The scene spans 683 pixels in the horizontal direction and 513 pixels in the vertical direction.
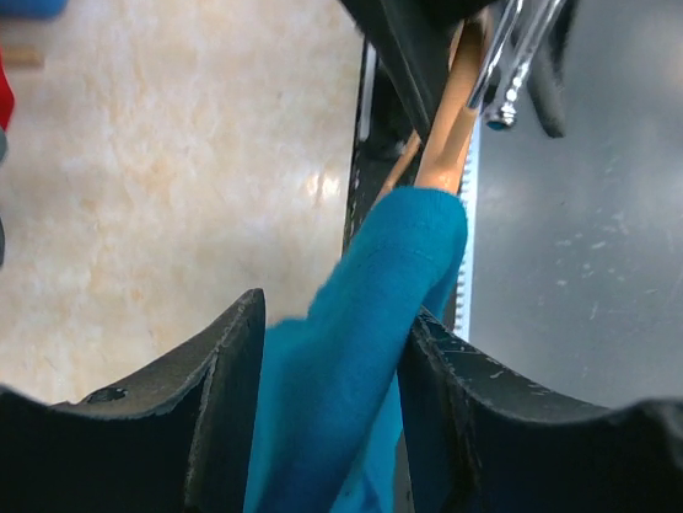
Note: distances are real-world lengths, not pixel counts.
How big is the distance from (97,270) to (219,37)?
0.291m

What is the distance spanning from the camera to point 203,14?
0.537 metres

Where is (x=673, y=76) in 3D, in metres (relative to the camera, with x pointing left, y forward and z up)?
(-0.366, 0.529, 0.198)

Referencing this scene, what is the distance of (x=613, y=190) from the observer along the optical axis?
0.511 meters

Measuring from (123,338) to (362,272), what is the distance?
434mm

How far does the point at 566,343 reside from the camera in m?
0.490

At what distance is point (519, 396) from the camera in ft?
0.251

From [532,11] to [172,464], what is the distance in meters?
0.144

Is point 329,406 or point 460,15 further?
point 460,15

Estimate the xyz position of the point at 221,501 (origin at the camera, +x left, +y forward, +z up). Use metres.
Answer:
(0.023, 0.094, -0.048)

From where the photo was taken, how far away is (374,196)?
0.510 m

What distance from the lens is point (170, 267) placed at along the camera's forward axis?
499 mm

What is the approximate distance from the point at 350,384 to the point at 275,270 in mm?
389

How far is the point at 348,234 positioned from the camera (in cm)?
50.6

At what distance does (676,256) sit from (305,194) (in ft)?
1.286

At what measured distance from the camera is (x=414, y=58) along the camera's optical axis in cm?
15.1

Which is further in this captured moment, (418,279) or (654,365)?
(654,365)

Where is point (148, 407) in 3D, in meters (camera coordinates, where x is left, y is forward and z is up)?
(0.027, 0.065, -0.021)

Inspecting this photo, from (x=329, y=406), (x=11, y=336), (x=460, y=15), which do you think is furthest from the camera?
(x=11, y=336)

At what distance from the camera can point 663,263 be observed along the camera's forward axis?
0.502m

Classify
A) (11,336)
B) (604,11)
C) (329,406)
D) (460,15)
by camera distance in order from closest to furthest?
1. (329,406)
2. (460,15)
3. (11,336)
4. (604,11)

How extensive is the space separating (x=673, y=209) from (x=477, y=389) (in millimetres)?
544
